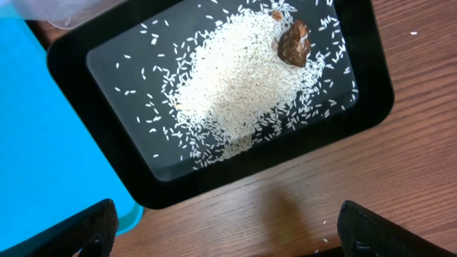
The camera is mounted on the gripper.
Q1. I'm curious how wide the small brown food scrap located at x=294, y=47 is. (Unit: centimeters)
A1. ~2.9 cm.

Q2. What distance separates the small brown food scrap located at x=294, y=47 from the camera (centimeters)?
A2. ~19.9 cm.

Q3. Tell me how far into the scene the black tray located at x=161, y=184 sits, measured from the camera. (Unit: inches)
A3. ~10.8 in.

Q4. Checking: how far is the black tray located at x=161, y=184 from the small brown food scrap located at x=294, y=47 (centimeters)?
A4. ~20.8 cm.

